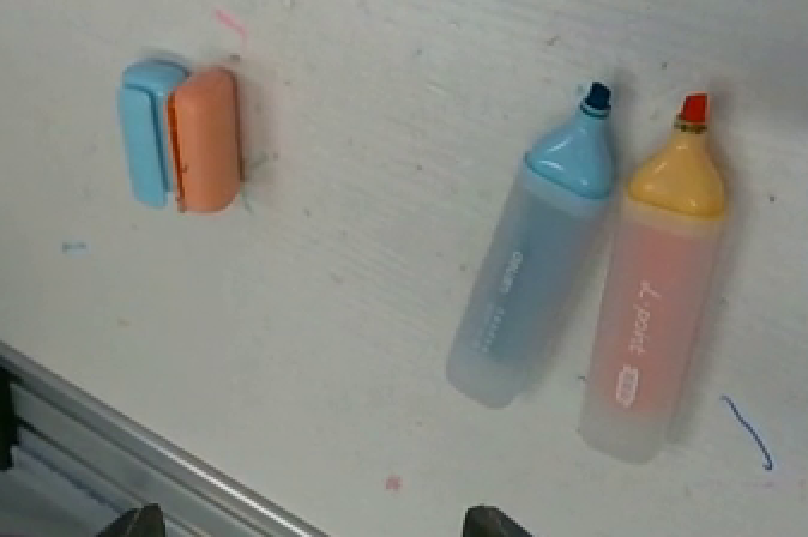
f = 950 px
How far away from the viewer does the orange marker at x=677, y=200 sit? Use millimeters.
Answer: 215
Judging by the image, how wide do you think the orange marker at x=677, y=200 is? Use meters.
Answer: 0.024
